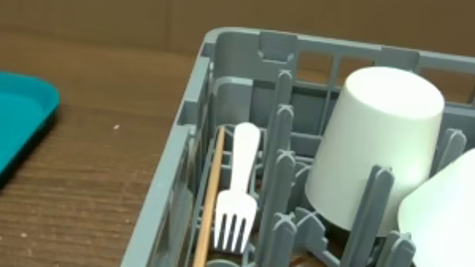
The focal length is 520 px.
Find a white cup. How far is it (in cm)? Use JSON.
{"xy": [382, 129], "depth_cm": 28.6}
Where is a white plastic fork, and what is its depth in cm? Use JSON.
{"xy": [234, 204], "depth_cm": 32.4}
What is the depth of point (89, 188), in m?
0.383
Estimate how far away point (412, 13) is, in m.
0.552
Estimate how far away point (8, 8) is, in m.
0.625
